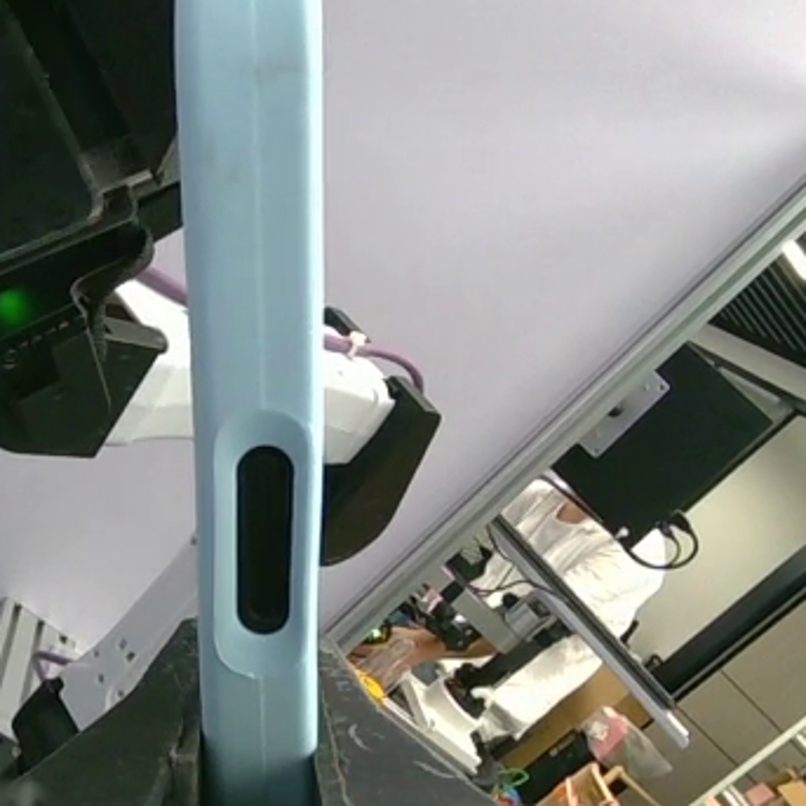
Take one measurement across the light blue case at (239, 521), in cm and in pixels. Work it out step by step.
Physical size ≈ 1.1 cm
Edges: (198, 522), (317, 520)
Size in the image = √((317 − 198)² + (522 − 520)²) = 119 px
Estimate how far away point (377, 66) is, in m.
0.770
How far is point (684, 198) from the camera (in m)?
0.856
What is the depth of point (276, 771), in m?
0.092
